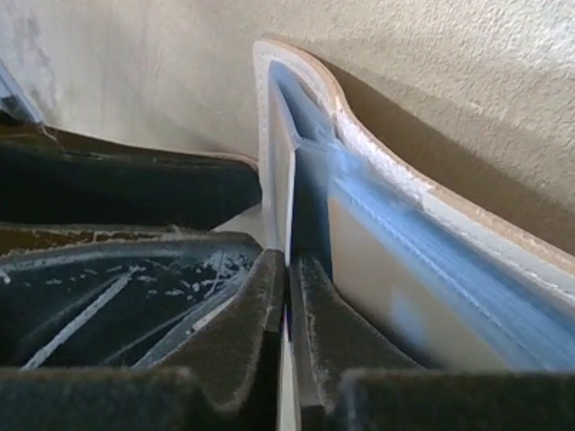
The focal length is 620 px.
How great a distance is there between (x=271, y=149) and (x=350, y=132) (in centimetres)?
4.2

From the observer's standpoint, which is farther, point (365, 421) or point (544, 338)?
point (544, 338)

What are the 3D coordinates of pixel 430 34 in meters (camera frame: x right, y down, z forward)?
(0.029, -0.036, 0.123)

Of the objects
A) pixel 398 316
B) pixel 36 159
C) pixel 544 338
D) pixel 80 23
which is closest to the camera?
pixel 544 338

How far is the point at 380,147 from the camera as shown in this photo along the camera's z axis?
0.130 meters

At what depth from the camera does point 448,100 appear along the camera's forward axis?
0.125 meters

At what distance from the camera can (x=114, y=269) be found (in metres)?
0.152

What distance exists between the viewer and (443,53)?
0.122m

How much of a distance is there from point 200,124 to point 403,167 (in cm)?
11.6

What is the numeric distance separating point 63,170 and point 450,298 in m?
0.122

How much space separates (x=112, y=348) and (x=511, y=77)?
0.119 meters

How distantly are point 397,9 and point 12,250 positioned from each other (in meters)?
0.105

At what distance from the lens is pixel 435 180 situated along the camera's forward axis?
0.136m

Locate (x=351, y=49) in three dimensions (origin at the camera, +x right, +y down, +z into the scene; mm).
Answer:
(15, -39, 144)

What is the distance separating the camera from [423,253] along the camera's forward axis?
0.124m

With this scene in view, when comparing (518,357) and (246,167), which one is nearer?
(518,357)

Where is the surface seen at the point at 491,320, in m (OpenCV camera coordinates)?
(0.038, 0.020, 0.116)

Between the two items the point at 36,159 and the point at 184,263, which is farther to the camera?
the point at 36,159

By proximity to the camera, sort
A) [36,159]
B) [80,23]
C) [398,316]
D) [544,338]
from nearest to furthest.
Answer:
[544,338] < [398,316] < [36,159] < [80,23]

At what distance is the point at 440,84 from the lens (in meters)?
0.125

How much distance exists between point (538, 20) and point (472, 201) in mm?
40

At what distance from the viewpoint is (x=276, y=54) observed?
0.160 m

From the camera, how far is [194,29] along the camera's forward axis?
0.204 m
